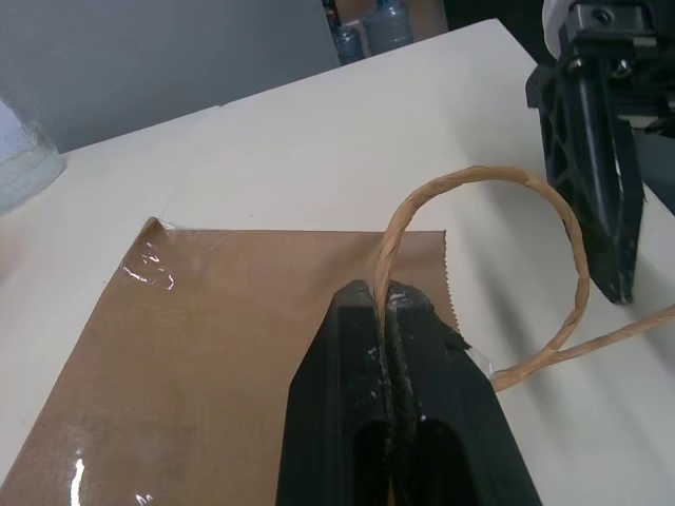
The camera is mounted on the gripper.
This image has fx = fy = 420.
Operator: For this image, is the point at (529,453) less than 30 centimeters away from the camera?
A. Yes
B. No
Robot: A
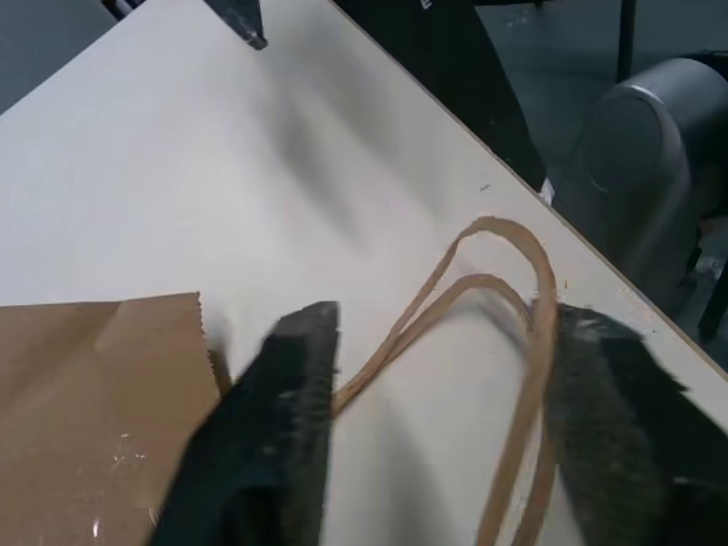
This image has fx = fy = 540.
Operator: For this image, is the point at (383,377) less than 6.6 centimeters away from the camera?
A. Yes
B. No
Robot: B
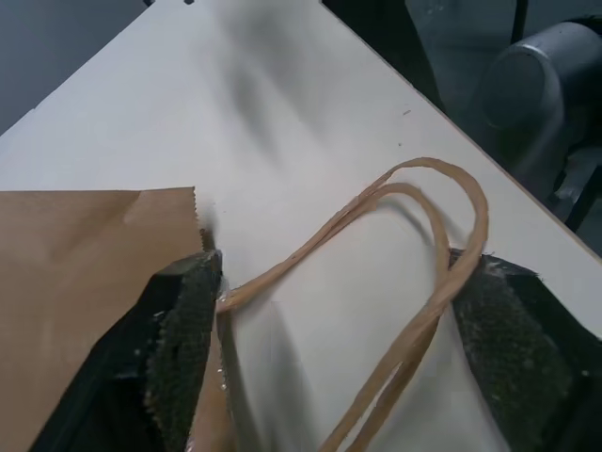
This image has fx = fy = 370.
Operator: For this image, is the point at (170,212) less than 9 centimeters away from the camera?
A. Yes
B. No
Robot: B
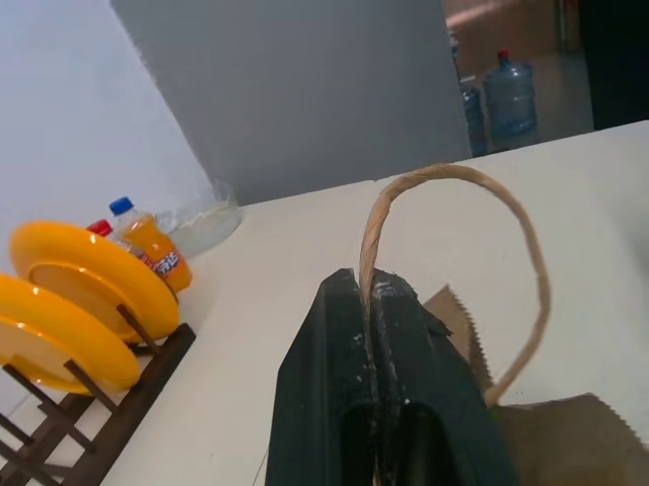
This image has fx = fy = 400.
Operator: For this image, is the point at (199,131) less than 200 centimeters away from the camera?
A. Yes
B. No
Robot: A
